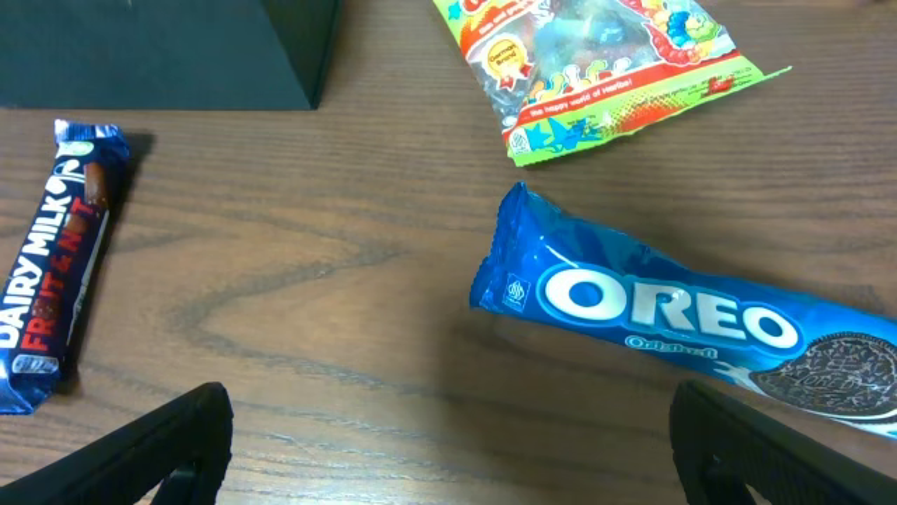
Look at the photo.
I want a half-size crop that excludes the long dark-blue milk-chocolate packet at (48,281). Which half do I discard, left or right? left
If you subtract the horizontal image position of the long dark-blue milk-chocolate packet at (48,281) from that of the blue Oreo packet at (571,278), measured from the left edge, is the result positive? yes
Which side of centre would the Haribo bag at (590,68) appear on in a copy of this photo wrongly mirrored left-to-right twice, left or right? right
Stitching this image onto the left end of a panorama, would the Haribo bag at (590,68) sit nearer the stitch line than the far edge? yes
In the camera's view, shifting the gripper which way, right or left, would narrow the sideways gap to the blue Oreo packet at (571,278)? right
